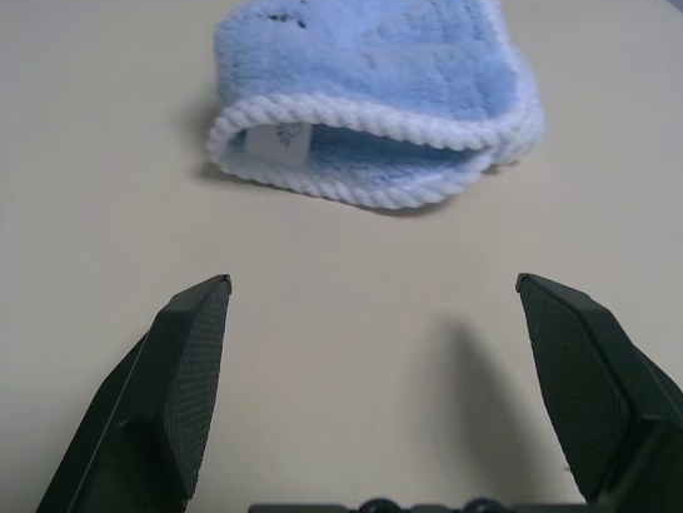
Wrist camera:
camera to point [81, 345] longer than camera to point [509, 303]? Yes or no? no
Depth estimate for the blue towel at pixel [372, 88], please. ~17 centimetres
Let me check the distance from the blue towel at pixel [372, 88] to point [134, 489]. ~14 centimetres
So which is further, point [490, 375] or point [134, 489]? point [490, 375]
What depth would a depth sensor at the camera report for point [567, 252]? ~20 centimetres
